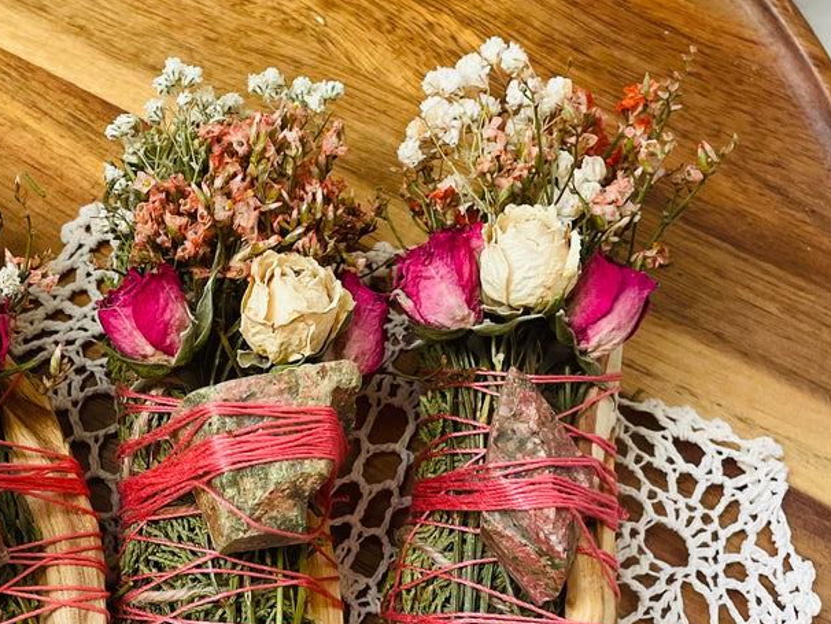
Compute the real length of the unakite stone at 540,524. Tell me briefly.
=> Around 4.8 cm long.
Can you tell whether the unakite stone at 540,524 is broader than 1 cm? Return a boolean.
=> True
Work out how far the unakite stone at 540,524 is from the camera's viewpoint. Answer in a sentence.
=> It's about 31.2 cm away.
